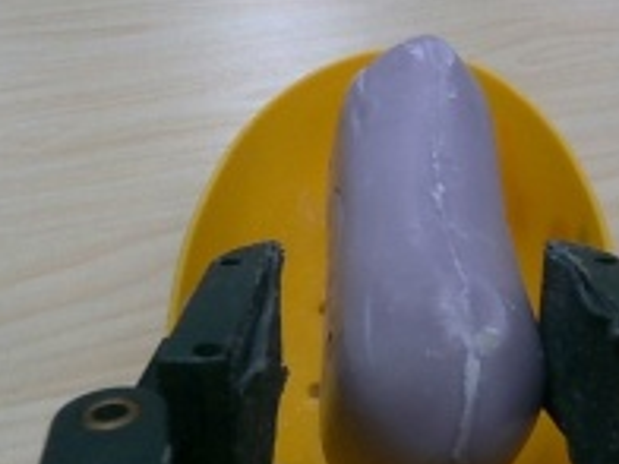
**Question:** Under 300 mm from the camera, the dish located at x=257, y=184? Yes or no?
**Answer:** Yes

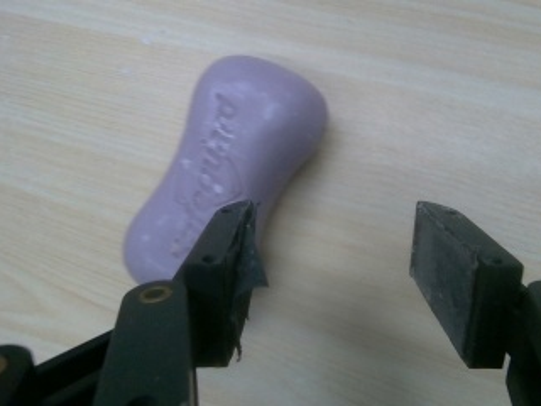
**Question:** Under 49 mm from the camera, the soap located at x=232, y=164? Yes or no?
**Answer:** No

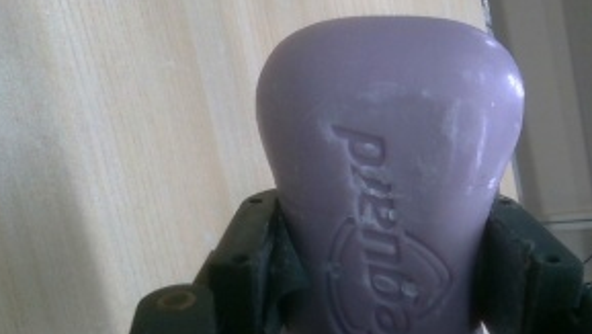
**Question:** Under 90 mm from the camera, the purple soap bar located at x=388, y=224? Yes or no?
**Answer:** Yes

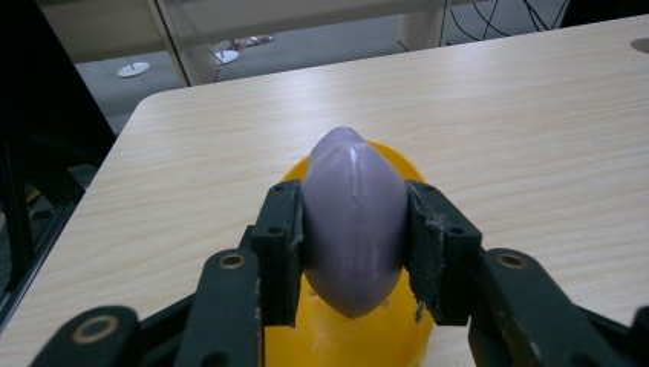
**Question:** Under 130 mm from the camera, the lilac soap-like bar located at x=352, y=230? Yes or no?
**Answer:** Yes

